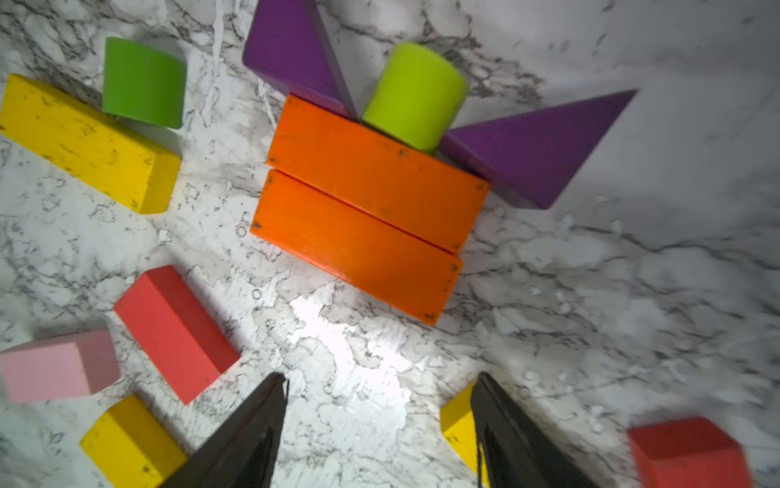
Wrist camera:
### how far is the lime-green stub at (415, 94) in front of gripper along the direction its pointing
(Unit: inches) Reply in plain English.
For the fingertips to be even with the lime-green stub at (415, 94), the arm must advance 2.0 in.

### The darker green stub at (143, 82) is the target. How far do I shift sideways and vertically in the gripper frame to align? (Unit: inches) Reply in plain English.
To center the darker green stub at (143, 82) on the tool axis, the gripper moves 4.3 in left and 3.6 in up.

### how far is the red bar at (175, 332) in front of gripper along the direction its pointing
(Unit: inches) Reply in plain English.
For the fingertips to be even with the red bar at (175, 332), the arm must advance 1.4 in.

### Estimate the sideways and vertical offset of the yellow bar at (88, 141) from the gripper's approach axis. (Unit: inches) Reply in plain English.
The alignment correction needed for the yellow bar at (88, 141) in gripper coordinates is 5.5 in left and 2.7 in up.

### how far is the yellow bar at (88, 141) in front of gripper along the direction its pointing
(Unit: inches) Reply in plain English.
For the fingertips to be even with the yellow bar at (88, 141), the arm must advance 2.8 in.

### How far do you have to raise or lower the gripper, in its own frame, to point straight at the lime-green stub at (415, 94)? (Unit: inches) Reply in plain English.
In the gripper's own frame, the vertical correction needed to align with the lime-green stub at (415, 94) is 3.4 in up.

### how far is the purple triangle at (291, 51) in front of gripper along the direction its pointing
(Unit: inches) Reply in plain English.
For the fingertips to be even with the purple triangle at (291, 51), the arm must advance 1.9 in.

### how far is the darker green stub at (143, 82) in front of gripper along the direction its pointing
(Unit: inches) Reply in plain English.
For the fingertips to be even with the darker green stub at (143, 82), the arm must advance 3.0 in.

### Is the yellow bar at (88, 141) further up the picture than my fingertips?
Yes.

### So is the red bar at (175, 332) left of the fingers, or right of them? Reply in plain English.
To reach the red bar at (175, 332), the hand has to go left.

